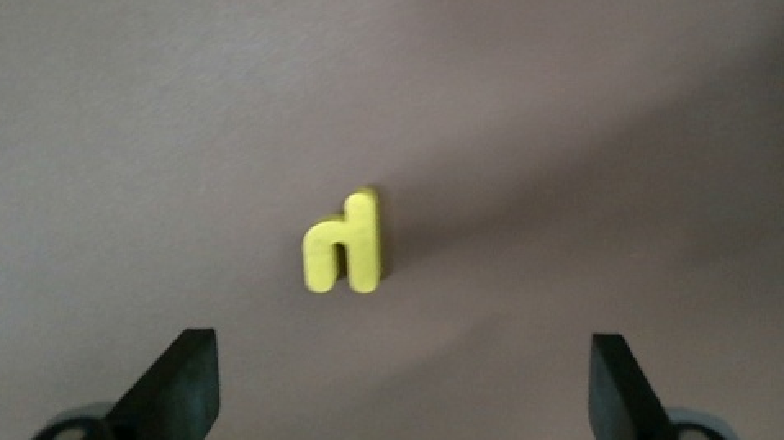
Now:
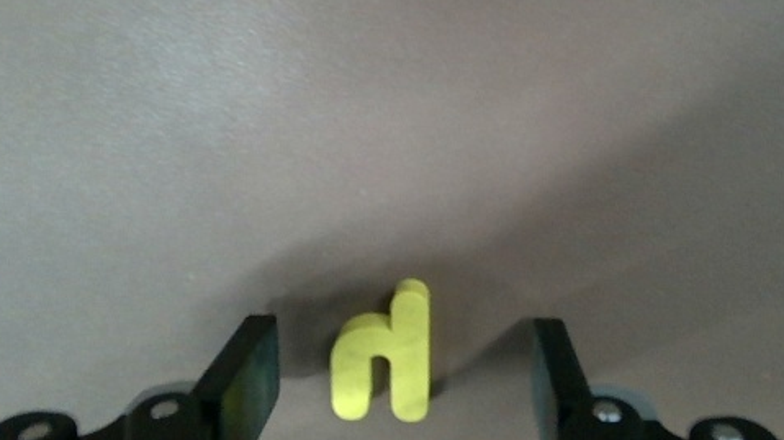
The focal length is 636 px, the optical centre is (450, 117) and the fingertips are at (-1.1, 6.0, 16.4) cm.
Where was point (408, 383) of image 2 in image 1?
[361, 260]
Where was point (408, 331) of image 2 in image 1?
[360, 224]
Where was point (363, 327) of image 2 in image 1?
[326, 223]
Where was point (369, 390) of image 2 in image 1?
[332, 266]
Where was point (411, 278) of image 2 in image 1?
[364, 186]
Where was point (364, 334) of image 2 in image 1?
[326, 228]
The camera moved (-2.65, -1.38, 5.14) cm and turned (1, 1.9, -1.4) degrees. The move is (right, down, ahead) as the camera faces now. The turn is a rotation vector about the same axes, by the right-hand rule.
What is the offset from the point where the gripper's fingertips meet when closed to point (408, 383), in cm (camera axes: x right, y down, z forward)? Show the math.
In image 1: (361, 260)
Lens distortion: small
Corrected for the turn = (361, 260) rotated by (-1, -1.9, 1.4) degrees = (335, 270)
Shift in y = 270 - 383 = -113 px
Pixels from centre = 270 - 117 = 153 px
Depth = (focal length * move down - pixels from centre * move ahead) / shift = (636 * (-1.38) - 153 * 5.14) / (-113) = (-877.68 - 786.42) / (-113) = -1664.1 / (-113) = 14.7 cm
Right of the camera = (x - centre x) * depth / focal length = (408 - 450) * 14.7 / 636 = -1.0 cm
Down from the camera = (y - centre y) * depth / focal length = (383 - 117) * 14.7 / 636 = 6.1 cm
Offset = (right, down, depth) - fingertips = (-1.0, 6.1, 14.7) - (-1.1, 6.0, 16.4) = (0.1, 0.1, -1.7) cm
If I closed now, would that point be between the fingertips? yes
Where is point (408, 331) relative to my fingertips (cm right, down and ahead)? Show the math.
In image 1: (360, 224)
Lens distortion: small
Corrected for the turn = (360, 224) rotated by (-1, -1.9, 1.4) degrees = (335, 234)
Shift in y = 234 - 331 = -97 px
Pixels from centre = 234 - 117 = 117 px
Depth = (focal length * move down - pixels from centre * move ahead) / shift = (636 * (-1.38) - 117 * 5.14) / (-97) = (-877.68 - 601.38) / (-97) = -1479.06 / (-97) = 15.2 cm
Right of the camera = (x - centre x) * depth / focal length = (408 - 450) * 15.2 / 636 = -1.0 cm
Down from the camera = (y - centre y) * depth / focal length = (331 - 117) * 15.2 / 636 = 5.1 cm
Offset = (right, down, depth) - fingertips = (-1.0, 5.1, 15.2) - (-1.1, 6.0, 16.4) = (0.1, -0.9, -1.2) cm
If I closed now, would that point be between the fingertips? yes
